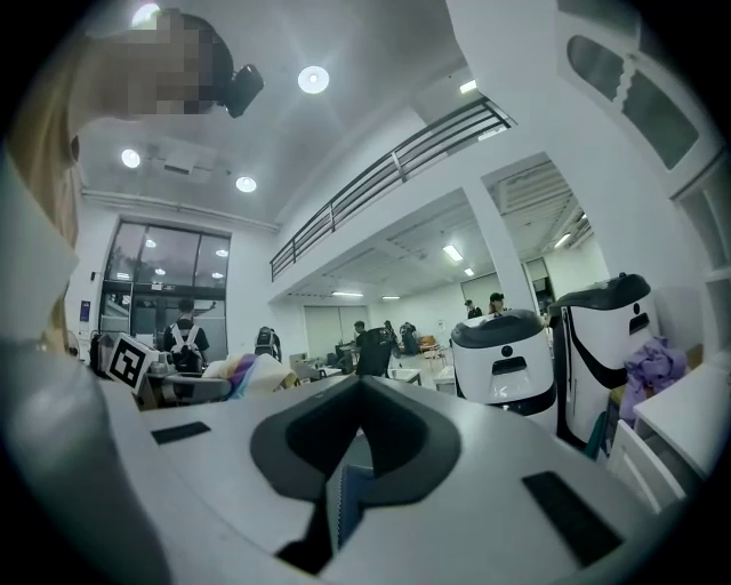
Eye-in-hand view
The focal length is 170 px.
How long would a straight line from the garment at (247, 368) to pixel (415, 295) be? I need it in m.
Around 7.00 metres

Tell me how far into the scene the garment at (247, 368) sits, measured from the camera. I need it in m.
Around 0.24 metres

quick check: pixel (306, 166) or pixel (415, 295) closer to cam?
Pixel (306, 166)

